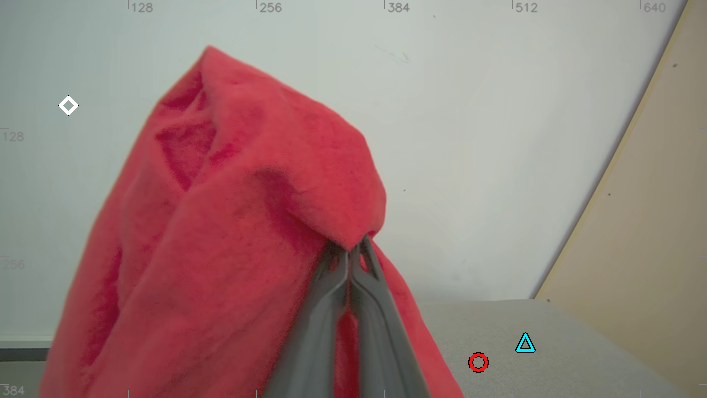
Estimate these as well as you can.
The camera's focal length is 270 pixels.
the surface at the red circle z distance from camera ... 16.3 inches
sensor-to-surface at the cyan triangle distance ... 19.1 inches
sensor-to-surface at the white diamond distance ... 16.7 inches
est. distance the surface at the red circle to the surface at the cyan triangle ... 5.6 inches
